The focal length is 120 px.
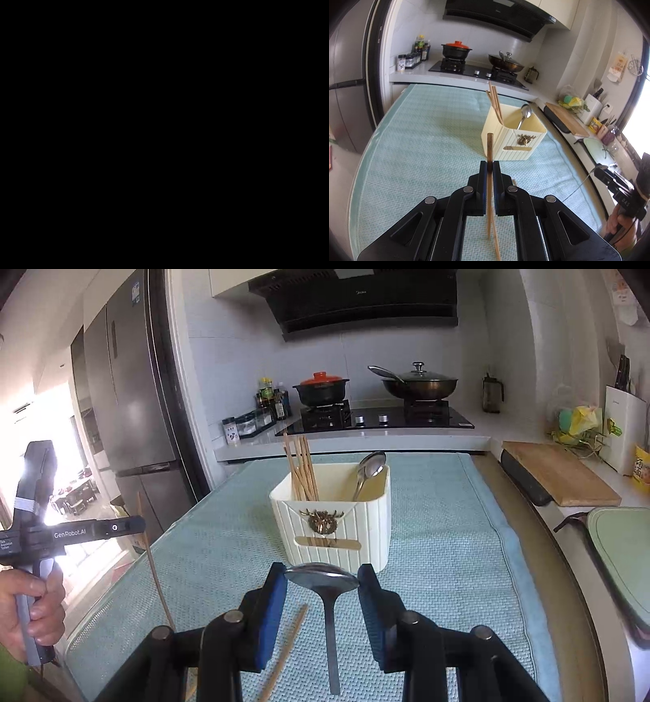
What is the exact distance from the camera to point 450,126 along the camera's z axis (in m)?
0.429

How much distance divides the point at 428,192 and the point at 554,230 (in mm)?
272

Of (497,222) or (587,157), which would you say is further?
(587,157)

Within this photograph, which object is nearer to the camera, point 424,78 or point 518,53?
point 424,78

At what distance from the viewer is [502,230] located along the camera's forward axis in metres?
0.211

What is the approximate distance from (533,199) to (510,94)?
797 mm

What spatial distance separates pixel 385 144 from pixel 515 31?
129.2 centimetres

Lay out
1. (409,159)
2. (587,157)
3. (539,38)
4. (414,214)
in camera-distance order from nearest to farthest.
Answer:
(414,214)
(409,159)
(587,157)
(539,38)

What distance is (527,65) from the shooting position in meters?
1.216

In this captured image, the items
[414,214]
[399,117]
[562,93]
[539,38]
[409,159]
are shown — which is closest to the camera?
[414,214]

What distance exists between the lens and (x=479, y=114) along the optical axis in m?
0.546

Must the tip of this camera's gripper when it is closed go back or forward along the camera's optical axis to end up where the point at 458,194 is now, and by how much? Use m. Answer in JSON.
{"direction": "back", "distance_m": 0.060}

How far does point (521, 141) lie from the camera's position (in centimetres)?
32.6

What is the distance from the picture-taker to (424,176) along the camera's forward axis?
26.2 cm

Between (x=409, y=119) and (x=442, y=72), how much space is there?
0.459 meters

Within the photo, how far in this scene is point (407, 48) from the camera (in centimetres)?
63.4

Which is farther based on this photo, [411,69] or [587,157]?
[411,69]

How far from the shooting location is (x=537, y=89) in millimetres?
1071

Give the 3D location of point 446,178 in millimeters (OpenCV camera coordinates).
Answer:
(-102, 112, 279)

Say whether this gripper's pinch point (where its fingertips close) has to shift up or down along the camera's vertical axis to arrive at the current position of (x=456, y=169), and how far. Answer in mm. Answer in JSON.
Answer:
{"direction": "down", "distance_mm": 61}

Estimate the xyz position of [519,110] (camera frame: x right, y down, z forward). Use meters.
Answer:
(0.106, -0.078, 0.410)

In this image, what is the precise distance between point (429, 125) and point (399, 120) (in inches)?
4.77

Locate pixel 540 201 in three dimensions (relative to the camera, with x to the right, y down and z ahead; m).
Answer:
(0.033, 0.044, 0.067)

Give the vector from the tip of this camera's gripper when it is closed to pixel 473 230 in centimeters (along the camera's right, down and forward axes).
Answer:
(-3.2, 16.9, 6.8)

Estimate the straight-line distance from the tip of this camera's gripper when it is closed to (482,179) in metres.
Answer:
0.041

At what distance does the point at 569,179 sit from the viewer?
1.272 feet

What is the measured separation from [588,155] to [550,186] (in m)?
0.297
